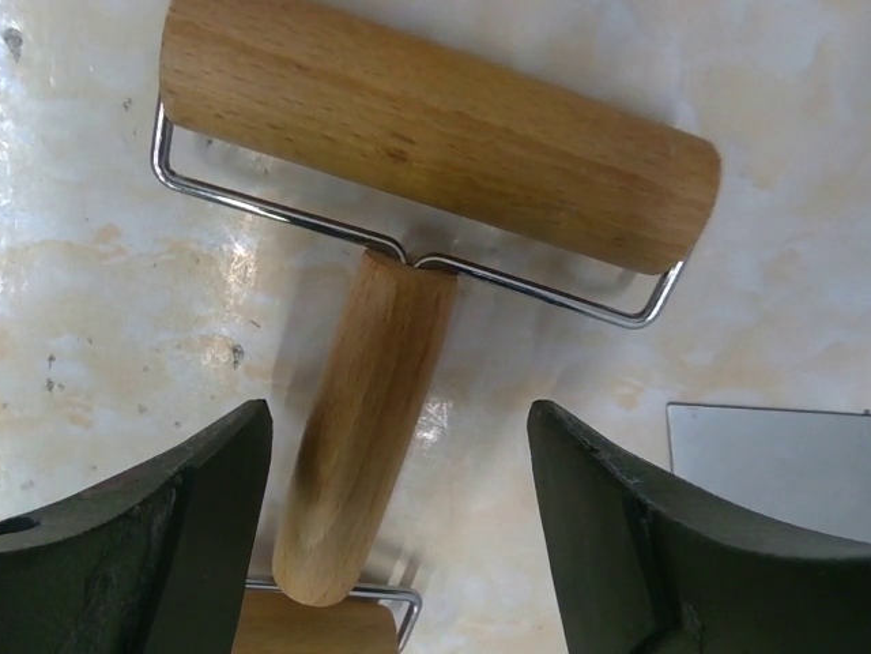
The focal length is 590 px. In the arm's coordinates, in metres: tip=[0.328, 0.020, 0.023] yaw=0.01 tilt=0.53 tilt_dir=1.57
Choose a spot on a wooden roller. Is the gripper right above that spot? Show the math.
Wooden roller: at (297, 81)
Going straight down, the gripper lands at: (399, 412)
Offset right in the picture ≈ -0.018 m
Offset up in the picture ≈ 0.075 m
Picture right, in the arm's axes = (cos(yaw), sin(yaw)) = (cos(0.01), sin(0.01)) = (1.000, 0.010)
Picture up, in the arm's axes = (-sin(yaw), cos(yaw)) = (-0.010, 1.000)
Move = offset right * picture right + offset up * picture up = -0.018 * (1.000, 0.010) + 0.075 * (-0.010, 1.000) = (-0.019, 0.075) m
Goal = tip + move = (0.328, 0.020) + (-0.019, 0.075) = (0.309, 0.095) m
Length of the move = sqrt((-0.019)^2 + 0.075^2) = 0.077 m
Lined up (within 0.02 m)? 0.077 >= 0.02, so no
